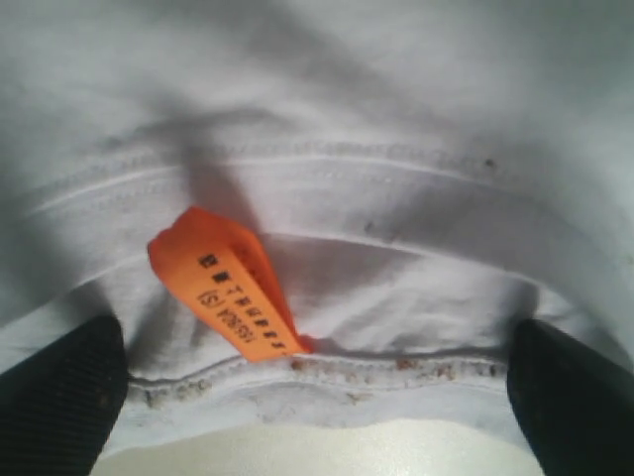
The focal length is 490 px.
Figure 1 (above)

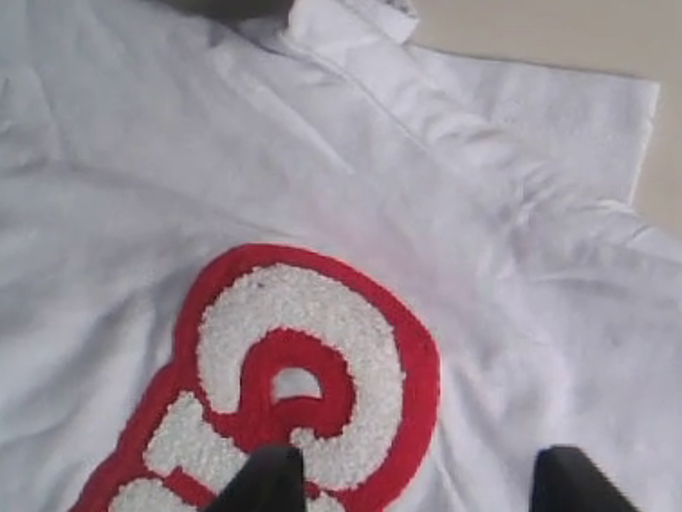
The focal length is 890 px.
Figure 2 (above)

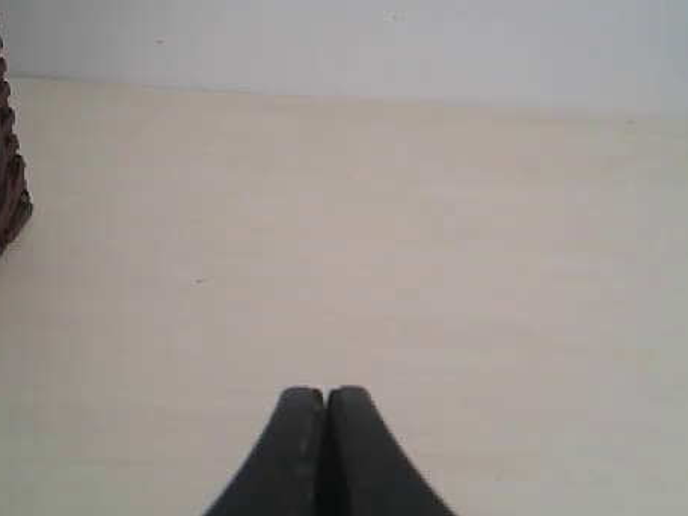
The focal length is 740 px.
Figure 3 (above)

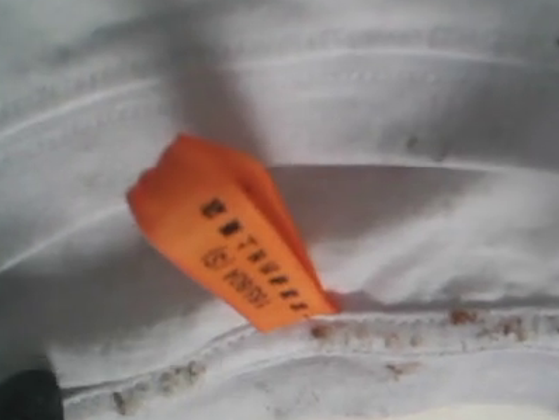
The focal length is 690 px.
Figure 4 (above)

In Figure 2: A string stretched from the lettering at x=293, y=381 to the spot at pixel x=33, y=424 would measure 3 inches.
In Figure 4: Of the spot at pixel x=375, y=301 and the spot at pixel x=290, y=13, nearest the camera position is the spot at pixel x=290, y=13.
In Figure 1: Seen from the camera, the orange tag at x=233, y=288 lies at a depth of 4 inches.
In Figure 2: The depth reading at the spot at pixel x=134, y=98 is 12 inches.
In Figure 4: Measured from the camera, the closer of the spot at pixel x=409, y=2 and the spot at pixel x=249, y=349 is the spot at pixel x=409, y=2.
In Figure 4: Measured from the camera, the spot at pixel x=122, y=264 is 5 inches away.
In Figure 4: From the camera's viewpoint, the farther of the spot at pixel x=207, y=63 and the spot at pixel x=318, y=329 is the spot at pixel x=318, y=329.
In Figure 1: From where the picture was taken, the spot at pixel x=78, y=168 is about 3 inches away.
